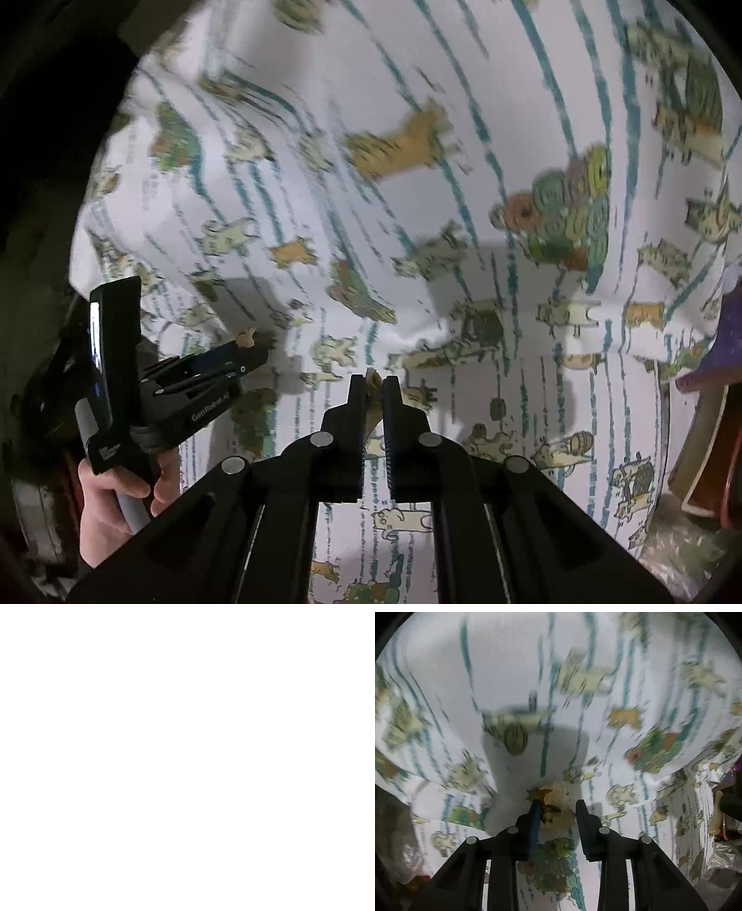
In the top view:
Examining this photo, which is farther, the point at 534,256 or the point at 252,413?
the point at 252,413

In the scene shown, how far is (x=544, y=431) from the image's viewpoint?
0.170 m

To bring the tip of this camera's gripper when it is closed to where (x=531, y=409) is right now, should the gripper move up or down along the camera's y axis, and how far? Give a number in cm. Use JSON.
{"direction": "down", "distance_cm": 3.8}

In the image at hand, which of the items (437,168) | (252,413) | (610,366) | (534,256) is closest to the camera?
(437,168)

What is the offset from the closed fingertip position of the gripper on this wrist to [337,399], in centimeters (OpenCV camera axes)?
(-2.9, 4.1, 11.1)

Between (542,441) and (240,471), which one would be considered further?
(542,441)

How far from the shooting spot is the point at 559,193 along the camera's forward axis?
0.299 ft

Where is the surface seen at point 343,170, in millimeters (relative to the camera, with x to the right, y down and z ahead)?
(-11, -58, 109)

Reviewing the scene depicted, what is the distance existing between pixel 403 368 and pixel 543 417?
120 millimetres

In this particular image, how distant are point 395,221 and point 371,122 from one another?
1.84 inches

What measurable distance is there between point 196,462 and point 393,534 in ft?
0.837

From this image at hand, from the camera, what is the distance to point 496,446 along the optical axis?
0.181 metres

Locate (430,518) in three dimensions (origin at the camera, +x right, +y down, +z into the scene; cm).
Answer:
(4.8, 16.4, 17.7)

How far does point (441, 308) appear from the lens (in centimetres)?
19.2

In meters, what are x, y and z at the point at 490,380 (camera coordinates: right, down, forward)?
(0.092, 0.054, 0.199)

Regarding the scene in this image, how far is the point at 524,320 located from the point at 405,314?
0.294 feet

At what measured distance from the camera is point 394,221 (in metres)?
0.121

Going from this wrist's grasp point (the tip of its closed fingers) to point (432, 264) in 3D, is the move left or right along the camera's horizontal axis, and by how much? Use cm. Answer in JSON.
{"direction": "right", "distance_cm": 3.2}

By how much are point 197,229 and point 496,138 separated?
0.223 meters

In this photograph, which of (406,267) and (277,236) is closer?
(406,267)

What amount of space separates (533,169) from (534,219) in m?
0.028

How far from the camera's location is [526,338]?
0.188 meters

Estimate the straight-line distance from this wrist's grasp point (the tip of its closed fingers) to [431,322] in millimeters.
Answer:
96

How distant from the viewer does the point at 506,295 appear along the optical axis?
0.174 meters

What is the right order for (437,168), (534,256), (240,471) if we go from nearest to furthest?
1. (240,471)
2. (437,168)
3. (534,256)

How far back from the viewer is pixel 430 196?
0.107 metres

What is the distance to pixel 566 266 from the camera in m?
0.128
